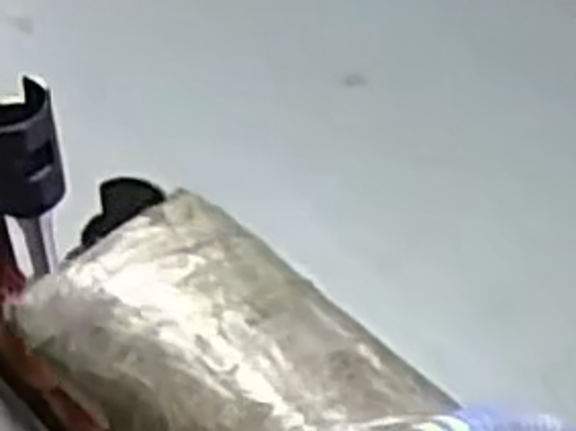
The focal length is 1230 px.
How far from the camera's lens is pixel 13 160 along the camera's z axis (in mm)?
634

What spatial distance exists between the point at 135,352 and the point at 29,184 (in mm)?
226

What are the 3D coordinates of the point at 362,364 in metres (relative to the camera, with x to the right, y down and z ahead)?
(0.026, 0.052, 0.432)

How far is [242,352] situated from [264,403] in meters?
0.022

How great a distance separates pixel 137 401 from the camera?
438 millimetres

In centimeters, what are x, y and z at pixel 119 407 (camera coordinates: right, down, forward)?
(-6.0, 6.9, 44.7)

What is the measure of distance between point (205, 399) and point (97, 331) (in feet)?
0.173

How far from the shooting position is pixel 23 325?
0.467 metres

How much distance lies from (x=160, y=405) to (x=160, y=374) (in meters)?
0.011

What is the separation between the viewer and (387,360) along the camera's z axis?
0.438 meters

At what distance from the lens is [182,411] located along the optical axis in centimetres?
42.6

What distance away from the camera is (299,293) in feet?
1.503

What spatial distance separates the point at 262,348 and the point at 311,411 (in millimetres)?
30

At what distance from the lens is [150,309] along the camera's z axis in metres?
0.452

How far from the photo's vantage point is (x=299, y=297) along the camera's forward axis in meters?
0.455

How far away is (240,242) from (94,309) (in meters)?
0.060

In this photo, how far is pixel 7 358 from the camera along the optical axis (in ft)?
2.733

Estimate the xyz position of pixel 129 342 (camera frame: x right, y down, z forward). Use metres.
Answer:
(-0.056, 0.045, 0.443)
